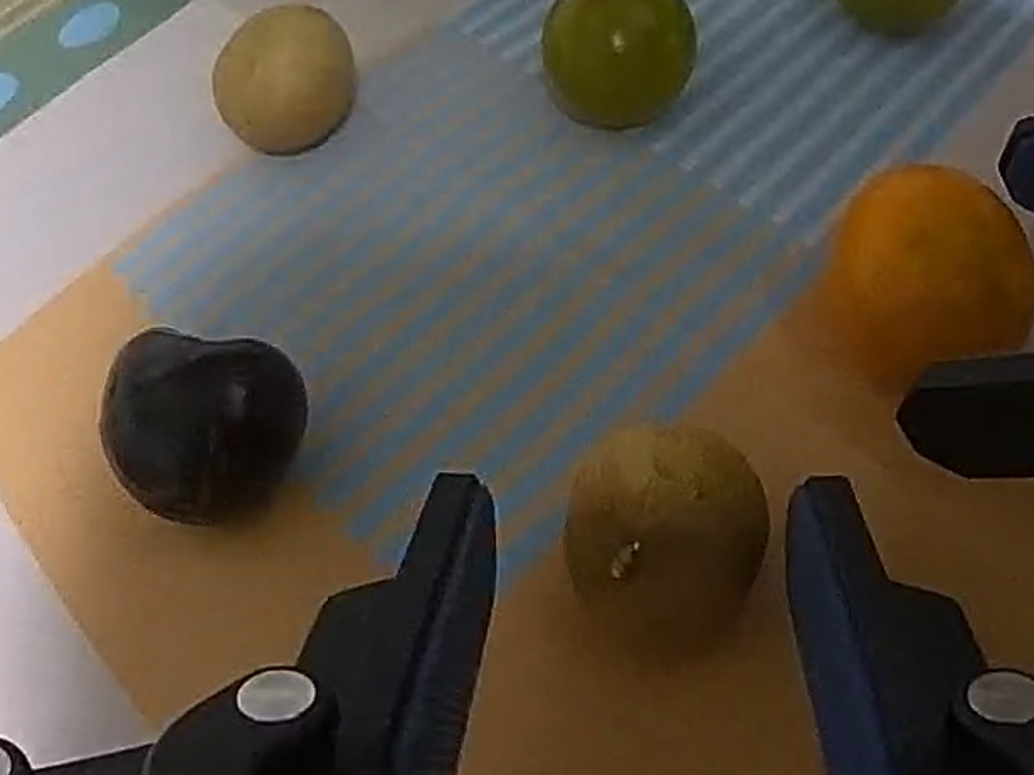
Direction in the image for moving the brownish fruit at <663, 558> to the dark plum at <200, 421>? Answer up or down. -> up
Looking at this image, is the dark plum at <200, 421> placed to the right or the left of the brownish fruit at <663, 558>? -> left
At a 5 centimeters opening, is the brownish fruit at <663, 558> too wide for the gripper fingers? Write 1 for yes and 0 for no. -> 0
